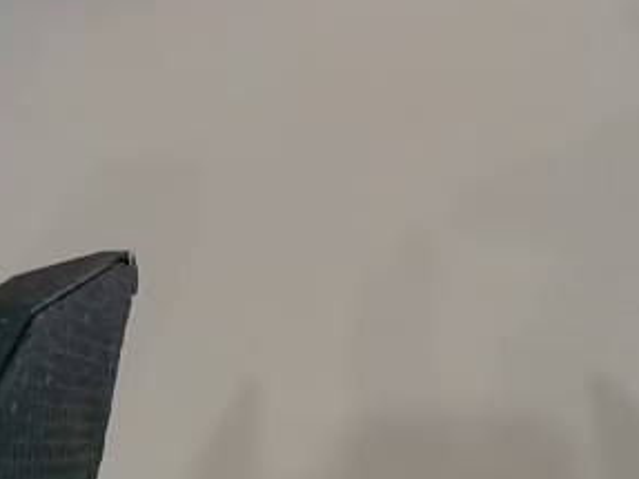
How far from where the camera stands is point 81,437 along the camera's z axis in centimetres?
8.6

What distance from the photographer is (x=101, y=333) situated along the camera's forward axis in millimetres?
94

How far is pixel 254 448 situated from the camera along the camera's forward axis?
202 mm

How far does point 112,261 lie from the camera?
0.100 m

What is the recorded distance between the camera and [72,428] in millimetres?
83

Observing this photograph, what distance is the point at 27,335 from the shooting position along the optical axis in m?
0.075
